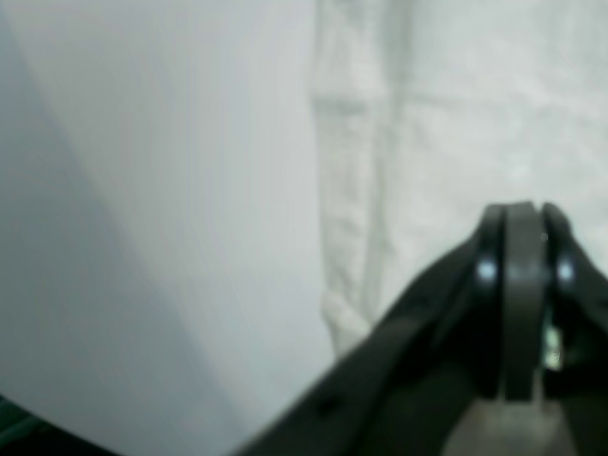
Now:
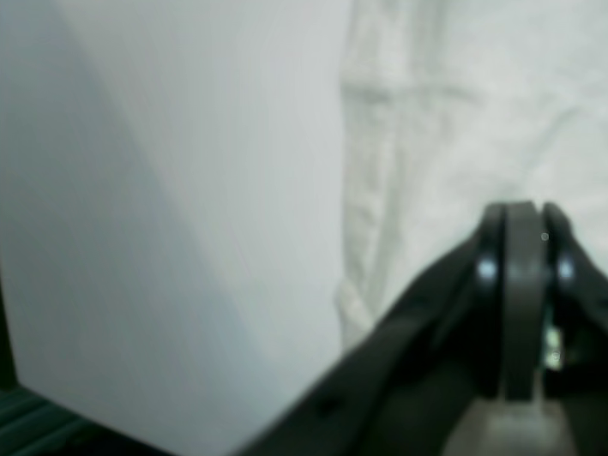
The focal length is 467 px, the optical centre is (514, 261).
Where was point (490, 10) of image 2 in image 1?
[458, 17]
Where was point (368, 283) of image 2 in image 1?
[358, 292]
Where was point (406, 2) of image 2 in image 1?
[373, 10]
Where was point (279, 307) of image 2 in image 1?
[265, 318]
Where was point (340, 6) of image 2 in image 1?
[306, 16]
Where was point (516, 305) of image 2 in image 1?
on the gripper
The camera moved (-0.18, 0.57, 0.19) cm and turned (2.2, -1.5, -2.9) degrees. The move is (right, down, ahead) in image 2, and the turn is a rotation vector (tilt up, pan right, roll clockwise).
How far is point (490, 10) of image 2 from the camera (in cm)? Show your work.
In image 1: (458, 17)
Lens distortion: small
With the camera's turn undone = (458, 17) rotated by (-2.2, 1.5, 2.9) degrees = (483, 38)
Shift in y = 38 - 10 = 28 px
Pixels from centre = 38 - 261 = -223 px
Depth = (focal length * move down - pixels from centre * move ahead) / shift = (467 * 0.57 - (-223) * 0.19) / 28 = (266.19 - (-42.37)) / 28 = 308.56 / 28 = 11.0 cm
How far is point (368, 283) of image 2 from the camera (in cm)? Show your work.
In image 1: (358, 292)
Lens distortion: small
With the camera's turn undone = (358, 292) rotated by (-2.2, 1.5, 2.9) degrees = (369, 302)
Shift in y = 302 - 283 = 19 px
Pixels from centre = 302 - 261 = 41 px
Depth = (focal length * move down - pixels from centre * move ahead) / shift = (467 * 0.57 - 41 * 0.19) / 19 = (266.19 - 7.79) / 19 = 258.4 / 19 = 13.6 cm
